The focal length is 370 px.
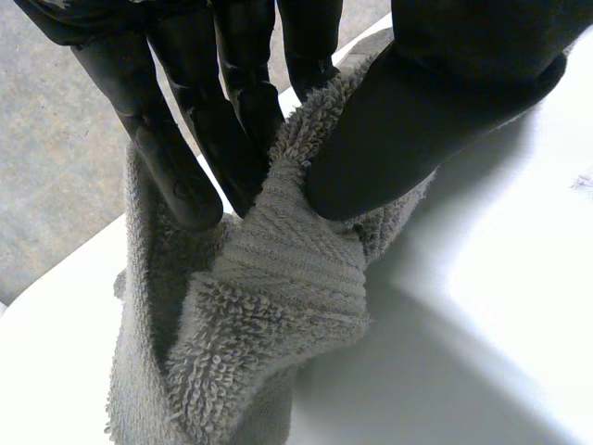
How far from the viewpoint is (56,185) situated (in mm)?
654

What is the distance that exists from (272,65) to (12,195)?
542 mm

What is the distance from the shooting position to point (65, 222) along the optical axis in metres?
0.68

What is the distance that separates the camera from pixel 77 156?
654mm

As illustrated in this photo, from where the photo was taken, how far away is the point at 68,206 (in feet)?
2.20

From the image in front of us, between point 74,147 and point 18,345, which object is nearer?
point 18,345

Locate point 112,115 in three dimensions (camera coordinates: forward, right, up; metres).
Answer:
(0.660, -0.337, 0.201)

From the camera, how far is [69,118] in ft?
2.08

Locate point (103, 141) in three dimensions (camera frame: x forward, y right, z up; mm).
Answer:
(665, -357, 155)

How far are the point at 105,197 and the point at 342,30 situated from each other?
0.61 m

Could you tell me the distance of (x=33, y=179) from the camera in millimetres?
637

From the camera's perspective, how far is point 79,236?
0.69 meters

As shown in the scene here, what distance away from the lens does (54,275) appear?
0.63 m

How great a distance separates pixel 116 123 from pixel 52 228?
8.99 inches

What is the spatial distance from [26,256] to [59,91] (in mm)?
305
